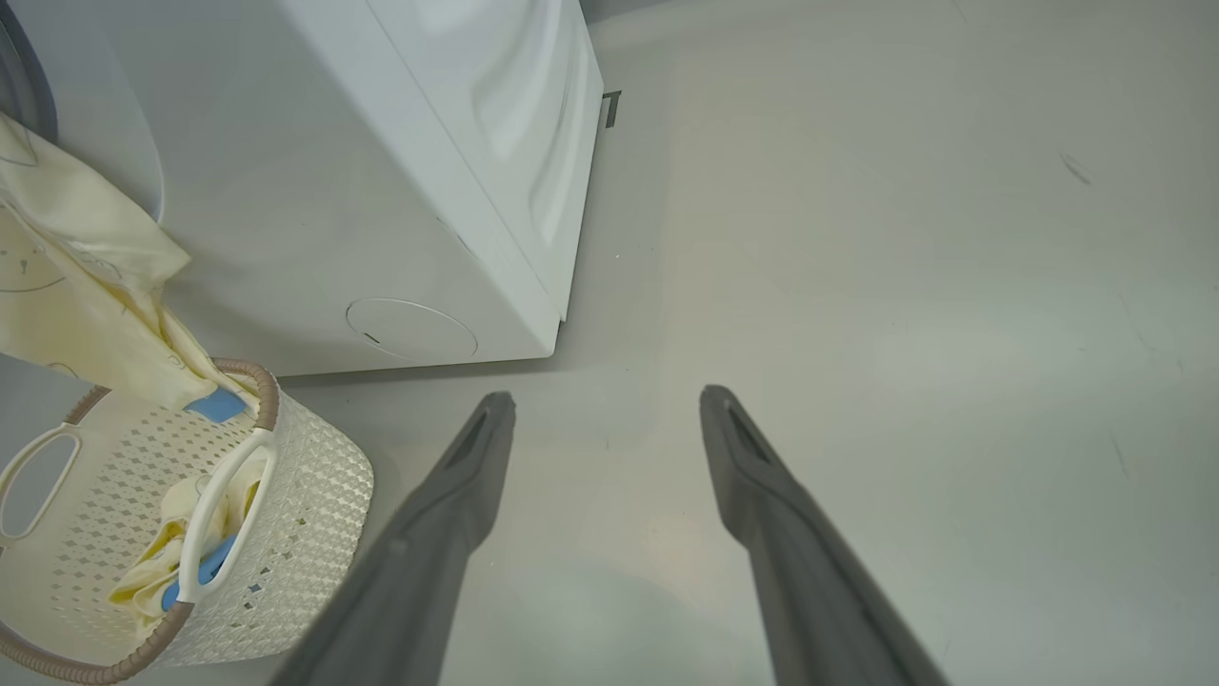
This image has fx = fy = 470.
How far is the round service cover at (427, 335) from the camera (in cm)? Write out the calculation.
True span ≈ 10.9 cm
Endpoints: (347, 313), (476, 349)
Apparent span = sqrt((476 - 347)^2 + (349 - 313)^2) = 134 px
Distance = focal length * true span / apparent span = 470 * 10.9 / 134 = 38.2 cm
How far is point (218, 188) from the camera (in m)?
0.27
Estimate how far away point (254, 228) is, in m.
0.30
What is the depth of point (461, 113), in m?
0.30
